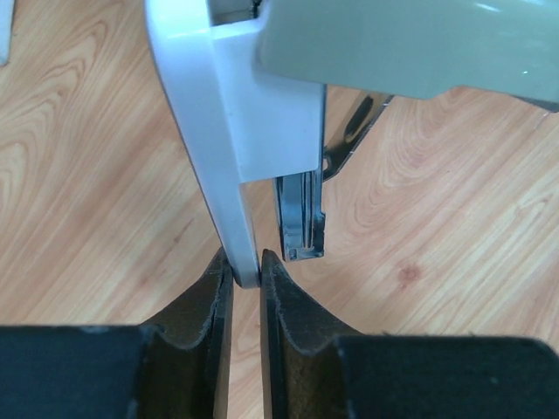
**Which lies at the greater depth: the dark metal rail at pixel (302,219) or the spot at (36,44)?**
The spot at (36,44).

**The spot at (99,99): less than 12 cm from camera? Reply YES or NO.**
NO.

**Who's closer to the camera, the spot at (142,99) or the spot at (237,274)?**
The spot at (237,274).

**I want to know how far the spot at (545,41) is from the camera. I need it in cm.**
6.5 cm.

**Estimate how far the spot at (142,99) lies from the dark metal rail at pixel (302,219) in the physical scene. I need it in cm.**
18.7 cm.

**Determine whether the spot at (394,268) is located at a distance greater than 12 cm from the camera. Reply YES or NO.**
YES.

